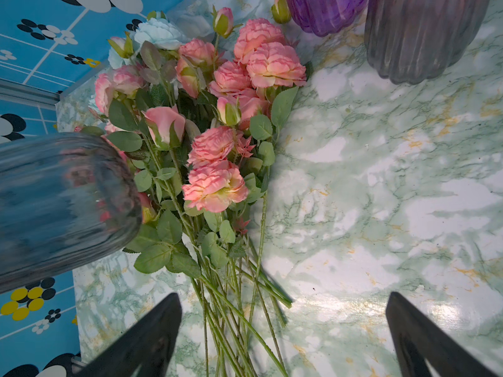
**Question:** Tell me whether the pale blue flower at (156, 30) sits left of the fingers. Answer in JSON.
**Answer:** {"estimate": true}

**Question:** Which vertical adjustment, up or down in the camera picture, aims the jaws straight at the pale blue flower at (156, 30)? Answer in JSON.
**Answer:** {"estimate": "up"}

**Question:** Is the pale blue flower at (156, 30) beyond where the jaws end up after a 330 millimetres advance along their pointing direction? Answer in JSON.
**Answer:** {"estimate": false}

